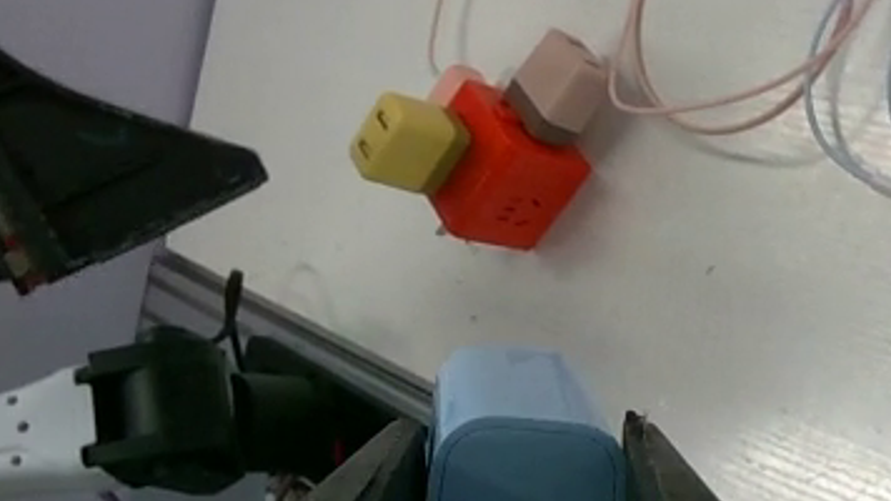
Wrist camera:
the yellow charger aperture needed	4.8 cm
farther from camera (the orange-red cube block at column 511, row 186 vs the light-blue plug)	the orange-red cube block
